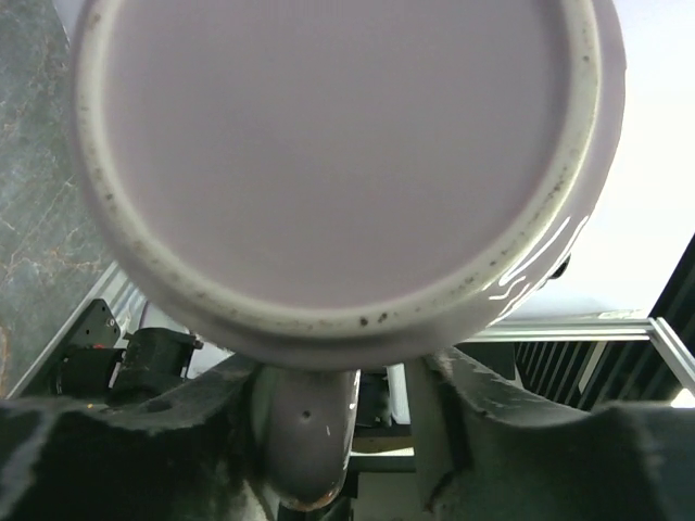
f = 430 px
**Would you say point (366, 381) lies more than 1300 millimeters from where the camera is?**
no

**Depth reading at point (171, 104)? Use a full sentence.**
Relative to the camera, point (171, 104) sits at a depth of 71 millimeters.

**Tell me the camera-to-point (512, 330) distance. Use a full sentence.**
In this image, the depth of point (512, 330) is roughly 821 millimeters.

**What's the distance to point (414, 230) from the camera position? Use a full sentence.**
Looking through the camera, point (414, 230) is about 66 millimeters away.

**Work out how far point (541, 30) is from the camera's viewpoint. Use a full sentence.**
The z-distance from the camera to point (541, 30) is 69 millimeters.

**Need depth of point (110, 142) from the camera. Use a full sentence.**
The estimated depth of point (110, 142) from the camera is 70 millimeters.

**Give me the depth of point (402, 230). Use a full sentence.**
The camera sees point (402, 230) at a depth of 66 millimeters.

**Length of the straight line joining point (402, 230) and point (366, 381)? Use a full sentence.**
The segment joining point (402, 230) and point (366, 381) has a length of 492 millimeters.

